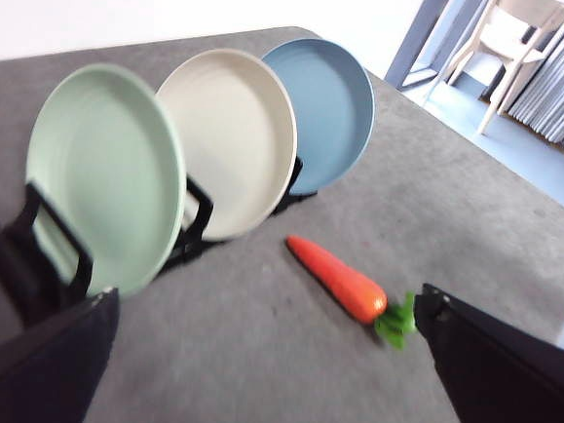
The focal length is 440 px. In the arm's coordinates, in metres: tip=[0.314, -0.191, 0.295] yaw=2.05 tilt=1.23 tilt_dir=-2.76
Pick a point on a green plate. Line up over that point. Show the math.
Green plate: at (106, 172)
Going straight down, the gripper lands: below the image
Error right in the image ≈ -0.113 m
Error up in the image ≈ 0.257 m
Image right, in the arm's axes = (cos(yaw), sin(yaw)) = (cos(2.05), sin(2.05)) = (-0.461, 0.887)
Image up, in the arm's axes = (-sin(yaw), cos(yaw)) = (-0.887, -0.461)
Move = error right × image right + error up × image up = -0.113 × (-0.461, 0.887) + 0.257 × (-0.887, -0.461) = (-0.176, -0.219) m
Target = tip + move = (0.314, -0.191) + (-0.176, -0.219) = (0.138, -0.410) m
Distance to move = √((-0.176)² + (-0.219)²) = 0.281 m
Already lined up (within 0.02 m)? 0.281 ≥ 0.02, so no
